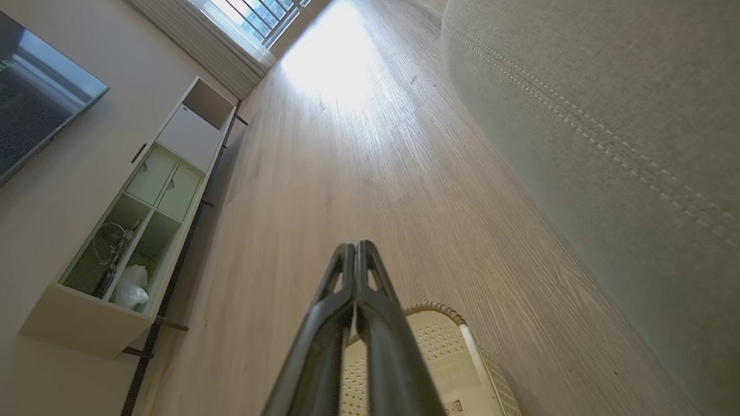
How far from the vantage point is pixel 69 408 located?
1105mm

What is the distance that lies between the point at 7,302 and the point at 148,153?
816 millimetres

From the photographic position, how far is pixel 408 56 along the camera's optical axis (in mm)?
1223

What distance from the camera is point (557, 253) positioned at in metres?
0.508

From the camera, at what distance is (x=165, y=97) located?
7.872 ft

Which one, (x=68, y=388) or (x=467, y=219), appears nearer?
(x=467, y=219)

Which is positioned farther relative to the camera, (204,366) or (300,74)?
(300,74)

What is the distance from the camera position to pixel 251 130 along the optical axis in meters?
2.378

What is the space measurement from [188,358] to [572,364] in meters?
1.260

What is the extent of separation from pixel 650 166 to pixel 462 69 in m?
0.229

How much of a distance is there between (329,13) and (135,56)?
161.9 cm

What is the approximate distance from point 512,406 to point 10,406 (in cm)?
156.8

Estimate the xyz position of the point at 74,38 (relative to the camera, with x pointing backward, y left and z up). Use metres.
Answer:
(-1.982, 2.015, 1.159)

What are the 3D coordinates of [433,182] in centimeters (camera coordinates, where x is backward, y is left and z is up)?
(-77.1, -15.1, 6.0)

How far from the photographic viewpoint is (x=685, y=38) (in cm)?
15.8

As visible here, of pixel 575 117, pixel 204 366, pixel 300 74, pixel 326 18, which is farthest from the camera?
pixel 326 18

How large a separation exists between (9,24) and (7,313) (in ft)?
5.351

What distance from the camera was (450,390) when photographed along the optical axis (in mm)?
477

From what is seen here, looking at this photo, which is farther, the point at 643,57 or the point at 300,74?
the point at 300,74

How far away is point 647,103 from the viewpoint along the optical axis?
6.48 inches

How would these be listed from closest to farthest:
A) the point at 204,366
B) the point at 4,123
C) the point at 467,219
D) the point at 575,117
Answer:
the point at 575,117 < the point at 467,219 < the point at 204,366 < the point at 4,123

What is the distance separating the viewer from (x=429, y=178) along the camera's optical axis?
2.586ft

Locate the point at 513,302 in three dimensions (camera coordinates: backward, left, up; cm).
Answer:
(-51.4, -22.1, -14.7)
